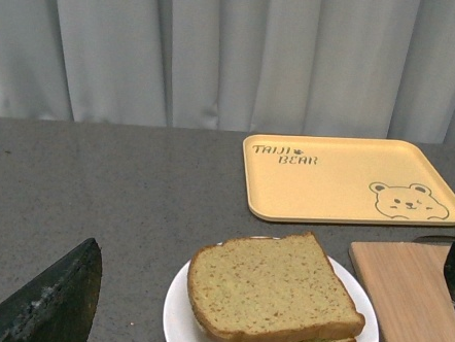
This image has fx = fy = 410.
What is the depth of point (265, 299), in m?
0.347
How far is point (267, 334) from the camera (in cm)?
32.2
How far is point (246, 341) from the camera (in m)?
0.323
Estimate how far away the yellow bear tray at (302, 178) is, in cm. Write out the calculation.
True span ≈ 31.2 cm
Edges: (246, 177), (445, 182)
Span in pixels = √((445 − 246)² + (182 − 177)²) = 199 px
Depth = focal length × true span ÷ span in pixels = 410 × 31.2 ÷ 199 = 64.3 cm
